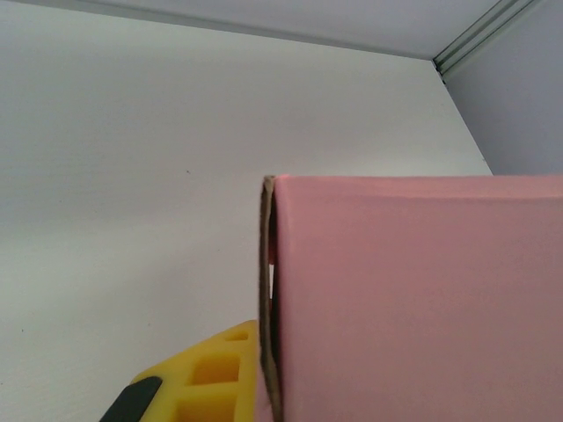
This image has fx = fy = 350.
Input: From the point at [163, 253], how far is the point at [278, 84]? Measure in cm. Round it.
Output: around 24 centimeters
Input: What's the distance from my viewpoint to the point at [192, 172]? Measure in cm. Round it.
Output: around 30 centimeters
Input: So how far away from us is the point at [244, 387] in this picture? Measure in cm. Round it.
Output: around 6 centimeters
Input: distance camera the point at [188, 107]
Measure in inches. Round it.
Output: around 13 inches
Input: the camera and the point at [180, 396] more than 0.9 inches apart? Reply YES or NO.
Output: YES
